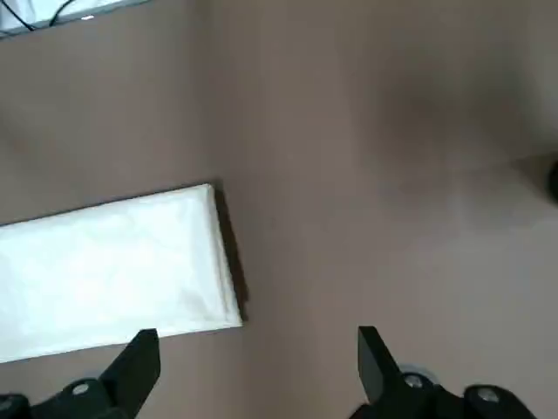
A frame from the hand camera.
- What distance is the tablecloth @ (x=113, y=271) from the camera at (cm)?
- 58.1 cm.
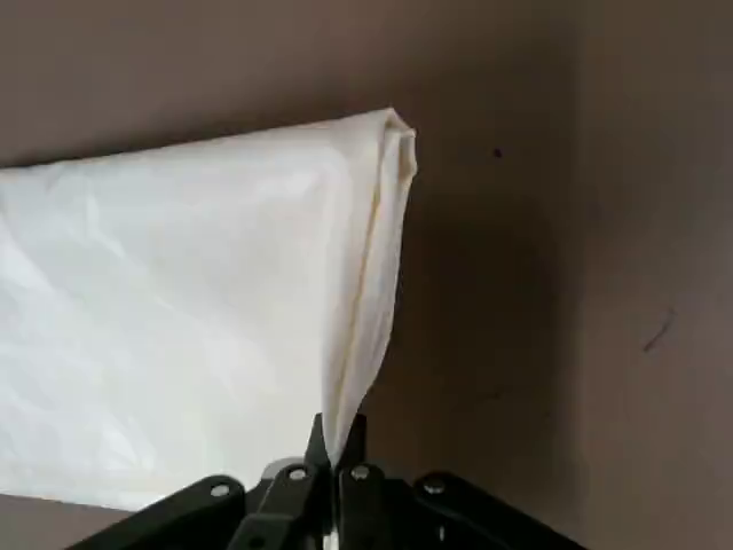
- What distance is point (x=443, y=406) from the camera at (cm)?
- 22.0 cm.
